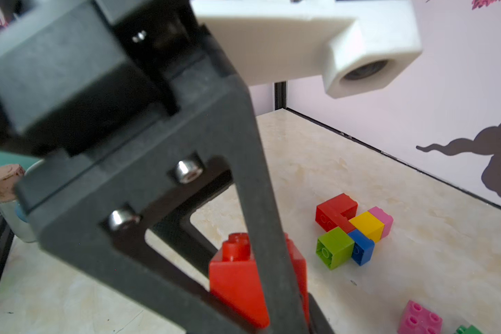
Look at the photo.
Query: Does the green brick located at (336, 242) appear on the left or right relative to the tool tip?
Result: Right.
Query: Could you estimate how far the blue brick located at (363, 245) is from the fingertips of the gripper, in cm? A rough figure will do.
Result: 26 cm.
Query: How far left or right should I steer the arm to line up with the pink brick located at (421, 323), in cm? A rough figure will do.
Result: Right: 17 cm.
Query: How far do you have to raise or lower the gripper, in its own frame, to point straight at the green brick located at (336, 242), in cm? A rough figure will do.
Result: Down: 13 cm.
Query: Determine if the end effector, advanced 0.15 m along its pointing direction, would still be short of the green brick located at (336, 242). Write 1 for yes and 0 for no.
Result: 1
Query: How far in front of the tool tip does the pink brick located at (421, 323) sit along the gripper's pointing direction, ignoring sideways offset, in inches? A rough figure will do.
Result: 4 in.
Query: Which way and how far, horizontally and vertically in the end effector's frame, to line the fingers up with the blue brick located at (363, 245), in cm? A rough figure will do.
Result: Right: 14 cm; down: 13 cm.
